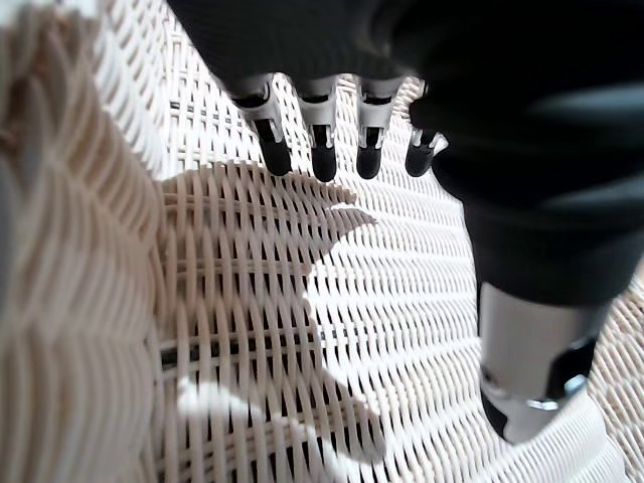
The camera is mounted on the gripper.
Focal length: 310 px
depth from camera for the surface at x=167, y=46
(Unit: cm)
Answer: 14.0 centimeters.
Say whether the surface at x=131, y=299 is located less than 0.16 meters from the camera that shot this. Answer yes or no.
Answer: Yes.
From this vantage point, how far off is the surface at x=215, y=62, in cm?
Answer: 7.8 centimeters.
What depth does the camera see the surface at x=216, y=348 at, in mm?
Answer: 97 millimeters.
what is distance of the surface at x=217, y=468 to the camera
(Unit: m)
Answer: 0.084 meters.
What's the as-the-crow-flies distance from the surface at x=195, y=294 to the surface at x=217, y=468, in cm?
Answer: 4.9 centimeters.
